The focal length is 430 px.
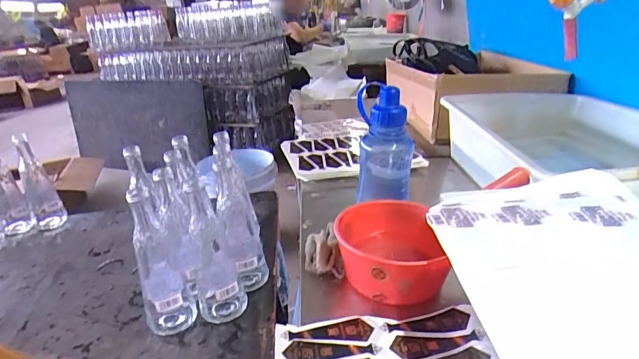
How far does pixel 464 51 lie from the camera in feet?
5.984

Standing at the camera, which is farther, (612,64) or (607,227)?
(612,64)

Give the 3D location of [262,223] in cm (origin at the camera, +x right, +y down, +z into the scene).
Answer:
(-11.9, 9.2, 89.3)

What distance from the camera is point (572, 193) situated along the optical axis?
596 millimetres

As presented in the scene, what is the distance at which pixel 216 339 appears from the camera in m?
0.586

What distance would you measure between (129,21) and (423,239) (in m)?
2.534

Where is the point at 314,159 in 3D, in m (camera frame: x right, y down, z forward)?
(-0.012, -0.049, 1.047)

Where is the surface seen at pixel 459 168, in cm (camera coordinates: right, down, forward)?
(35.1, -2.8, 106.6)

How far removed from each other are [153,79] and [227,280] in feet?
7.638

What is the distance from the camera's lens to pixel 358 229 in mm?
661

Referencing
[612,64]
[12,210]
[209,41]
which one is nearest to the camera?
[12,210]

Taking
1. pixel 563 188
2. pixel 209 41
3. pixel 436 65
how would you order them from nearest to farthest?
pixel 563 188
pixel 436 65
pixel 209 41

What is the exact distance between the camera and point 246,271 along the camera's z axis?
684 mm

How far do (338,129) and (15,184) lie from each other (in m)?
0.917

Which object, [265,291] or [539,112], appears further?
[539,112]

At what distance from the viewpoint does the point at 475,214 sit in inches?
22.04

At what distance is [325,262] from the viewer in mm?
627

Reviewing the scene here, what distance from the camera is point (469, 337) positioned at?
0.499 meters

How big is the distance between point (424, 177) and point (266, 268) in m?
0.536

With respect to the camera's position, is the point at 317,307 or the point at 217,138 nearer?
the point at 317,307

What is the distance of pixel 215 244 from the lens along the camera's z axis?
0.621m

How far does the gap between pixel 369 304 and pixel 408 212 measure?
162mm

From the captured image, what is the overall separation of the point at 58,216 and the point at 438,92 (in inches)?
38.81
